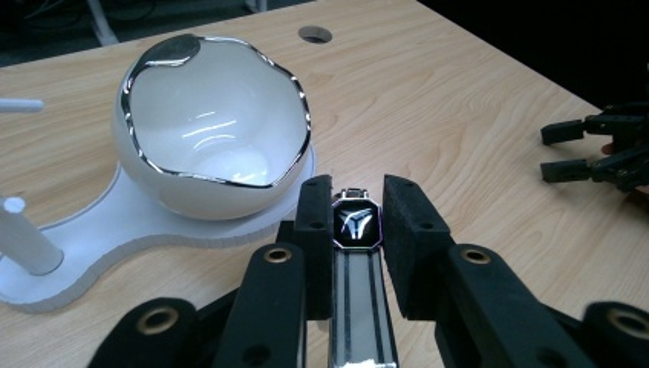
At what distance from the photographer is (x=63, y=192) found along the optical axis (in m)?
0.267

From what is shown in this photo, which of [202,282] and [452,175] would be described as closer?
[202,282]

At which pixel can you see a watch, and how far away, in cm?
(355, 229), 10.8 cm

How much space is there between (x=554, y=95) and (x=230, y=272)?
1.621ft

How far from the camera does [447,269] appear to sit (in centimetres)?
7.1

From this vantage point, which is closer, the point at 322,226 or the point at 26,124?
the point at 322,226

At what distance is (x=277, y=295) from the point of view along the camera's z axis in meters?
0.059

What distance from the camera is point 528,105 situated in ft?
1.459

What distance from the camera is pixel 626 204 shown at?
35.3cm

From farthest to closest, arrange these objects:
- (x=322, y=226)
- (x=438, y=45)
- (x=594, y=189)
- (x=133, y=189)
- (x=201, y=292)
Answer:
(x=438, y=45) → (x=594, y=189) → (x=133, y=189) → (x=201, y=292) → (x=322, y=226)

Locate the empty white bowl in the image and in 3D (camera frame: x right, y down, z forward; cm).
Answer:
[215, 138], at (-9.0, -3.7, 27.3)

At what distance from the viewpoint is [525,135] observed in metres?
0.403

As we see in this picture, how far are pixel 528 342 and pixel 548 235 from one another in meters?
0.322

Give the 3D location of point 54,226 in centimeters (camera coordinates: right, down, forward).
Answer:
(-19.3, 3.0, 23.5)

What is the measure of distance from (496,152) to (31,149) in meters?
0.460

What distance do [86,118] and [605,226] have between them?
1.712ft

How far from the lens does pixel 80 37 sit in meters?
1.441

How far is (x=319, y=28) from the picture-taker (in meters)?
0.492

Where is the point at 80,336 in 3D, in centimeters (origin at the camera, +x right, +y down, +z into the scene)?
(-15.5, 9.6, 20.8)
